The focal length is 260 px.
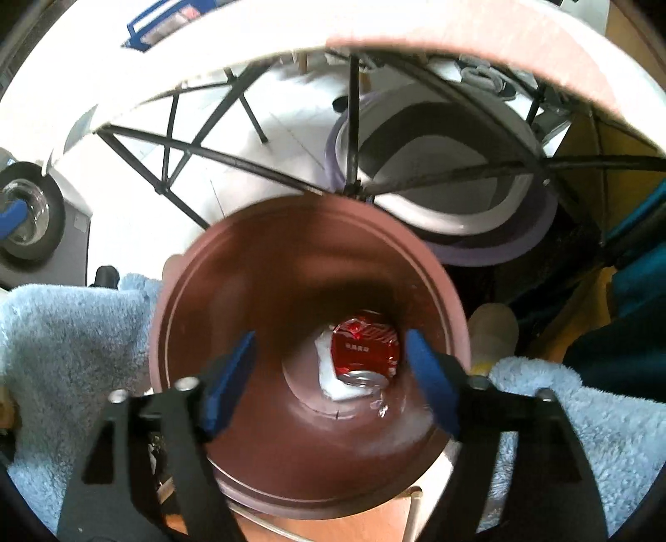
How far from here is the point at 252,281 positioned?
285 mm

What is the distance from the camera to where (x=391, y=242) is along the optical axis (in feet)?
0.604

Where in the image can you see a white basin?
(439, 191)

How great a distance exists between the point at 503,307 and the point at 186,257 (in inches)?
18.53

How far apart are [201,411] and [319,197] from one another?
17.1 cm

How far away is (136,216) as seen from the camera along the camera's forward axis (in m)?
0.779

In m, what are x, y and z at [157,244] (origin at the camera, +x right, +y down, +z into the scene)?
(-0.573, -0.077, 0.693)

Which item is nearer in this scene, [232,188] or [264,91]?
[232,188]

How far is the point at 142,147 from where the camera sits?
901 mm

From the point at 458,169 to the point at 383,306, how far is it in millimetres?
189

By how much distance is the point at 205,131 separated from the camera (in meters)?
0.227

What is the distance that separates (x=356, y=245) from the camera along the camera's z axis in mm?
233

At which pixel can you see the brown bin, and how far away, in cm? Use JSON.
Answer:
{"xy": [175, 300], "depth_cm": 20.5}

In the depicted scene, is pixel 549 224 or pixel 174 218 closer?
pixel 549 224

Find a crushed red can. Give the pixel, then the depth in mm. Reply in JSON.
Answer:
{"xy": [366, 346], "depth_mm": 319}

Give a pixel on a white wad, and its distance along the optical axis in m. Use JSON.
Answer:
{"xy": [327, 375], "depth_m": 0.339}

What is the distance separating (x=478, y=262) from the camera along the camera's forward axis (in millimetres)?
318

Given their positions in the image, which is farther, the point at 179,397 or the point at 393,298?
the point at 393,298

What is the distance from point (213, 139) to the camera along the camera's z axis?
76.8 cm

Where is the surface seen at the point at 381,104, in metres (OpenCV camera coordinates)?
(0.096, -0.322, 0.427)

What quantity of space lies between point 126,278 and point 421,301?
0.460 meters
